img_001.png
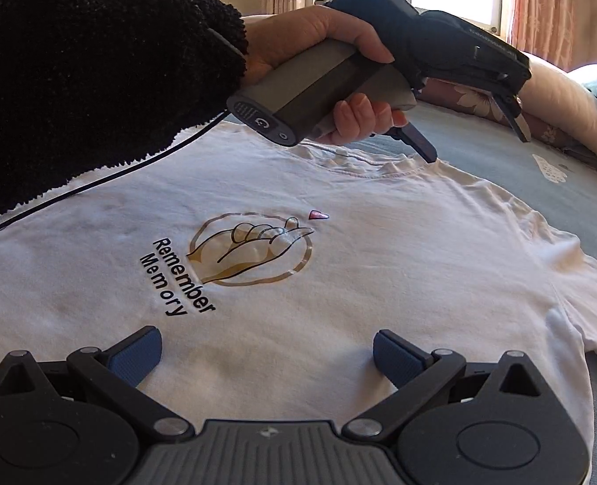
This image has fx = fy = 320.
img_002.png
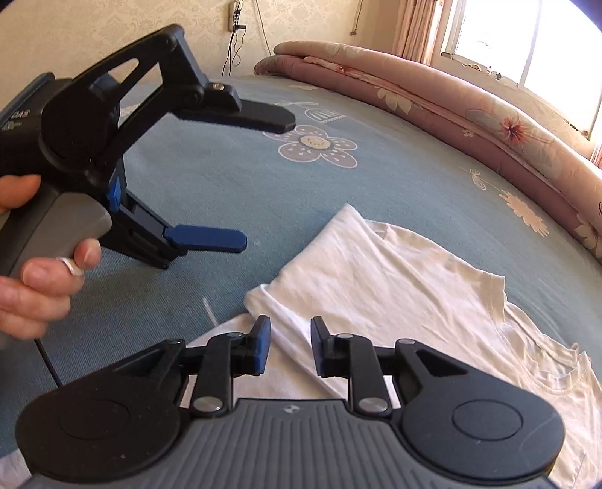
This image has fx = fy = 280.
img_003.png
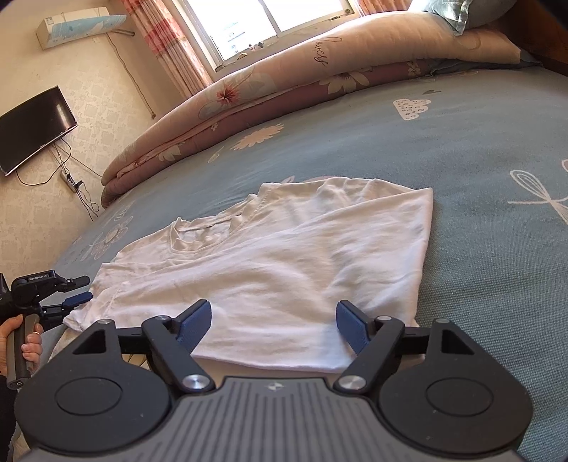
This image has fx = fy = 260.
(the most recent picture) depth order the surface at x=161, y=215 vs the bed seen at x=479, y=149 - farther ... The surface at x=161, y=215.
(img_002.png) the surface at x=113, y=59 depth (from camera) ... 7 cm.
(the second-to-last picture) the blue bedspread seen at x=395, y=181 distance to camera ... 39 cm.
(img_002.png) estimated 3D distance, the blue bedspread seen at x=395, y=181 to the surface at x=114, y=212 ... 37 cm.
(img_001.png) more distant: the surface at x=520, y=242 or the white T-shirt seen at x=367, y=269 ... The surface at x=520, y=242.
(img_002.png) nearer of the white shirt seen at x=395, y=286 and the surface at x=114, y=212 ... The surface at x=114, y=212.
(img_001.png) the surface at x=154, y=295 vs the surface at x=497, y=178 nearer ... The surface at x=154, y=295.
